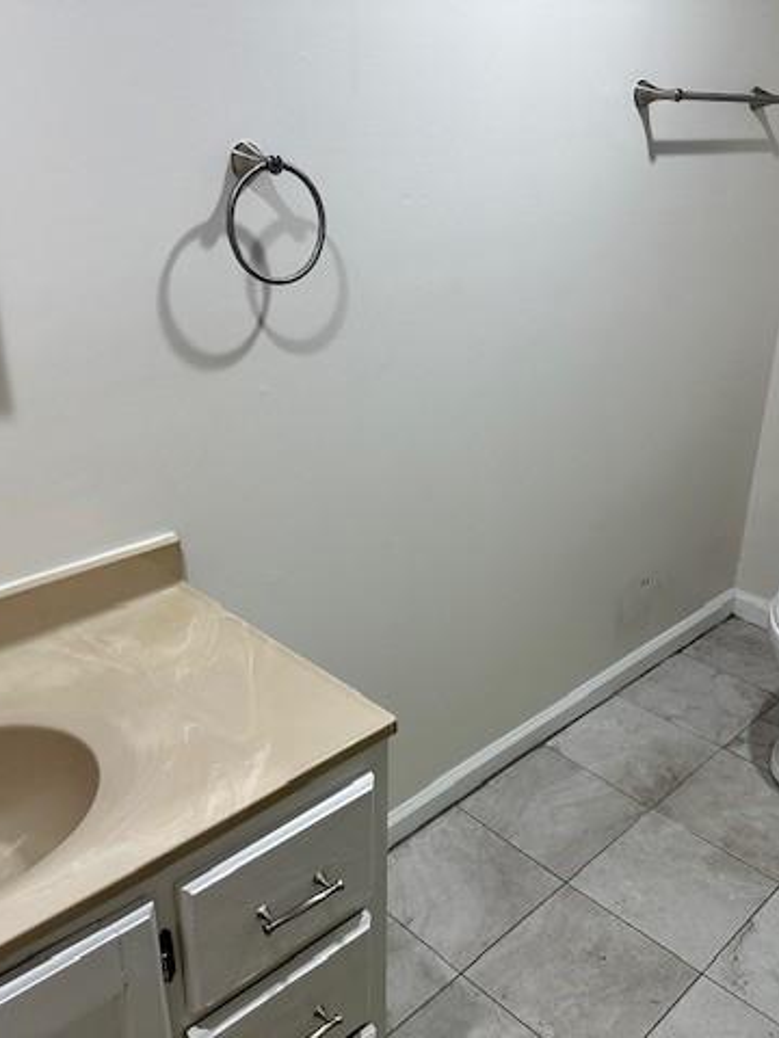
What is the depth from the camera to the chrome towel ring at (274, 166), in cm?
134.9
